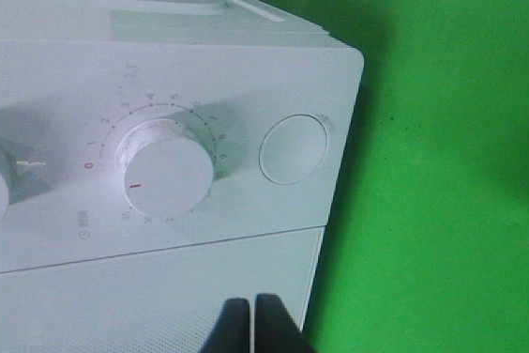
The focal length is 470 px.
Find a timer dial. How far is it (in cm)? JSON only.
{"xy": [163, 163], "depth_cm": 17.5}
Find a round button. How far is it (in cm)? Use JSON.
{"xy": [294, 145], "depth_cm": 20.7}
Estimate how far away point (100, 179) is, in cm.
18.7
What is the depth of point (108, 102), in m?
0.17
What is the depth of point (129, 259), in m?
0.21
